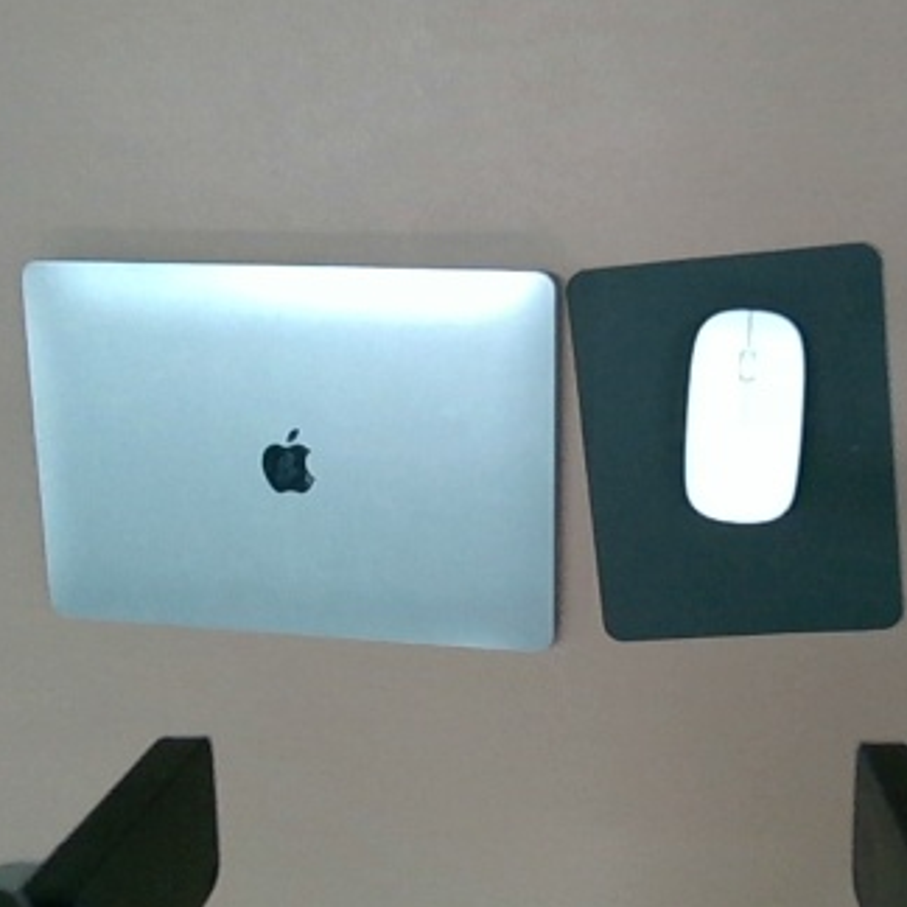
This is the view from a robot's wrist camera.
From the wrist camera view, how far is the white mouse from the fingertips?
0.408 m

